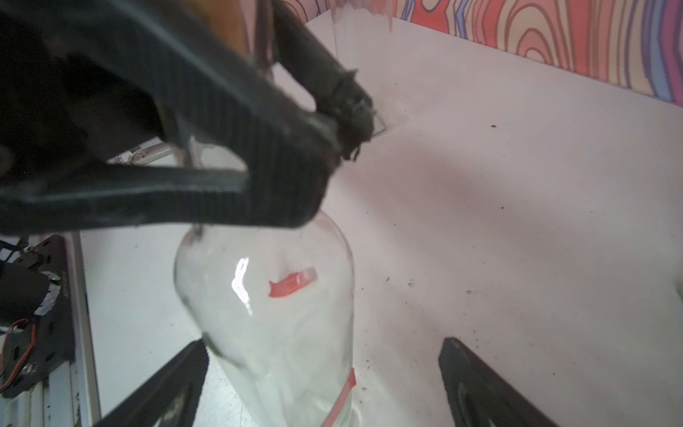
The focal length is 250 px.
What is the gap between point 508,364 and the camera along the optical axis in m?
0.219

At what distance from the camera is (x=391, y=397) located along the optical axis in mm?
216

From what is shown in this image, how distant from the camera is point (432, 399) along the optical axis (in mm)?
212

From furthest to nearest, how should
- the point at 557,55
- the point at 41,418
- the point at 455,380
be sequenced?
the point at 557,55
the point at 41,418
the point at 455,380

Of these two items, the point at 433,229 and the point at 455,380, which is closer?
the point at 455,380

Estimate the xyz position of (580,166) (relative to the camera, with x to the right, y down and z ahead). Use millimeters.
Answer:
(277, -51, 308)

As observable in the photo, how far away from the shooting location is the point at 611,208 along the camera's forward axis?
27.9 centimetres

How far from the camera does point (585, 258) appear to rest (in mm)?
256

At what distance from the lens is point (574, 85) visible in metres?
0.375

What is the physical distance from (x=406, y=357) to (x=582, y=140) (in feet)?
1.084

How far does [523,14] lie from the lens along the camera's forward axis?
0.421m

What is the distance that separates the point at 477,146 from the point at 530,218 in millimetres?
110

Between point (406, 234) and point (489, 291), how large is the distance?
3.66 inches

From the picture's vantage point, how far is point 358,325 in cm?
24.7

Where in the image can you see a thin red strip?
(336,411)

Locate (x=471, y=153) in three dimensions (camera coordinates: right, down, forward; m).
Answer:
(0.170, -0.075, 0.339)

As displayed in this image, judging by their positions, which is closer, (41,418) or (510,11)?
(41,418)

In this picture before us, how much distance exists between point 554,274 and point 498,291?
5.5 centimetres
